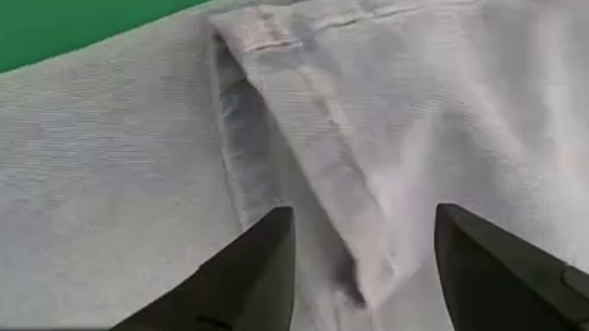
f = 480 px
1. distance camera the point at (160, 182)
16.8 cm
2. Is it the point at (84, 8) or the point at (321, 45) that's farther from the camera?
the point at (321, 45)
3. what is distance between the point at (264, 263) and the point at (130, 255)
10.6 cm
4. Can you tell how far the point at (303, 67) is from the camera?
17.3 cm
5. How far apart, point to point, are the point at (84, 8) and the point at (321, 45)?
8.0 cm
